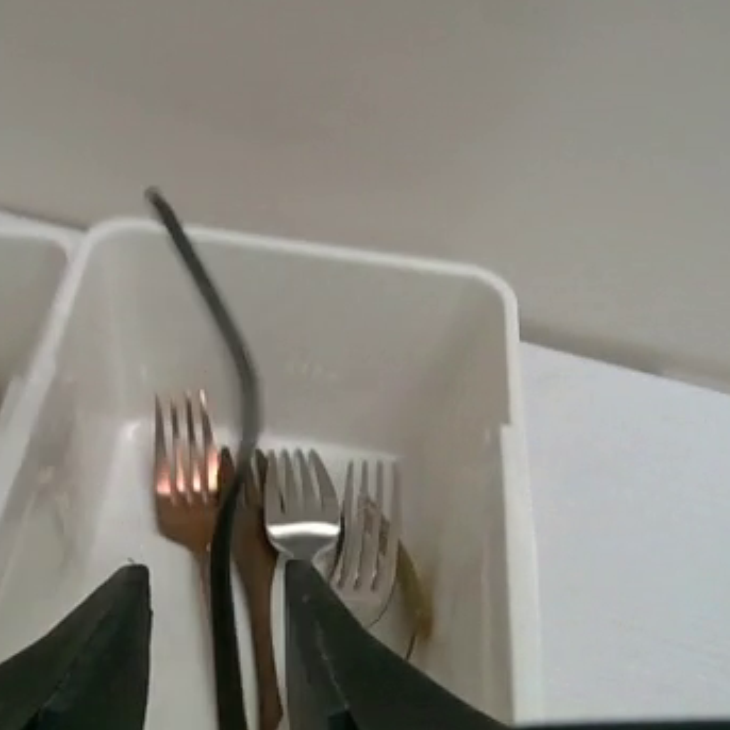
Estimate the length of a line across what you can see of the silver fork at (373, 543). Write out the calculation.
Physical size ≈ 2.1 cm
Opposite edges: (342, 539), (399, 547)
Size in pixels = √((399 - 342)² + (547 - 539)²) = 58 px
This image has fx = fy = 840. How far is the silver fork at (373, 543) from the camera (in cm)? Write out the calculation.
Depth = focal length × physical size / size in pixels = 840 × 2.1 / 58 = 30.4 cm
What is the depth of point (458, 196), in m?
0.340
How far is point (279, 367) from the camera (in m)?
0.310
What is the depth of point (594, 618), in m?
0.306
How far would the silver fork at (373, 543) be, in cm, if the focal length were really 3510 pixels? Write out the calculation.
Depth = focal length × physical size / size in pixels = 3510 × 2.1 / 58 = 127.1 cm
